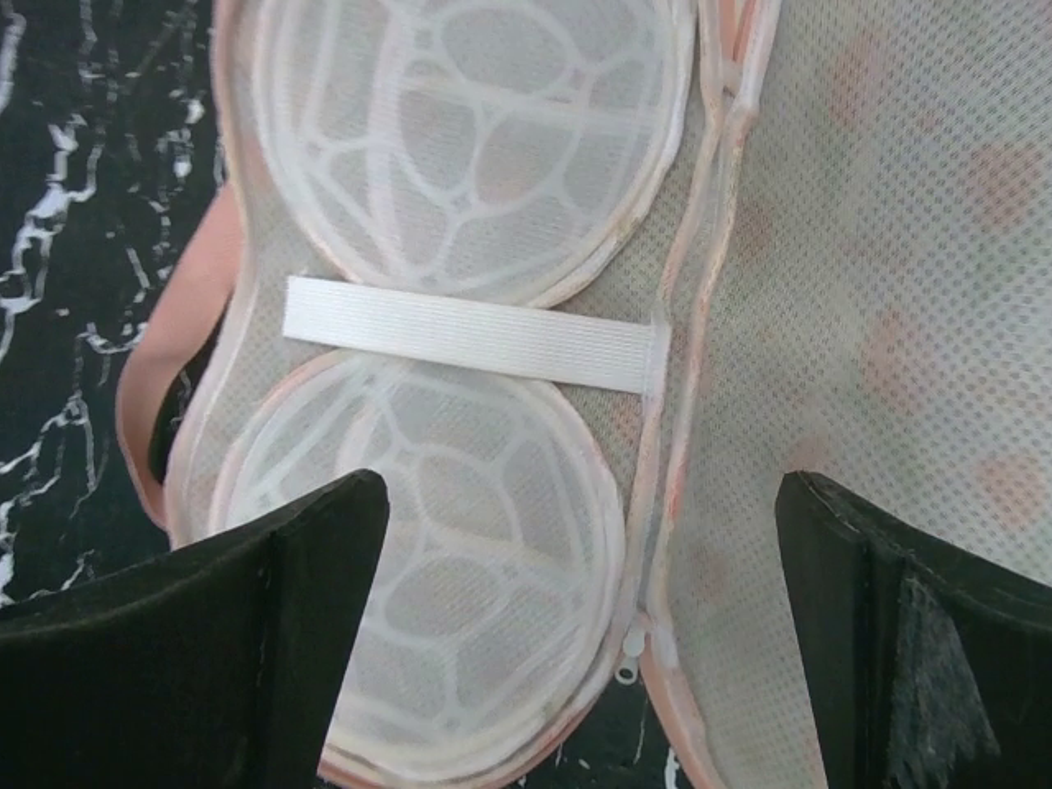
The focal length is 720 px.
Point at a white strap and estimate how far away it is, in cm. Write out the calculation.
Pixel: (513, 341)
Edges: (284, 310), (664, 361)
Span in pixels = sqrt((664 - 284)^2 + (361 - 310)^2) = 383 px
Real span: about 13.3 cm
Depth = focal length * real span / span in pixels = 720 * 13.3 / 383 = 25.0 cm
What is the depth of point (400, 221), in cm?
24.5
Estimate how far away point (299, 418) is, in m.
0.251
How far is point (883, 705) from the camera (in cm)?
9.4
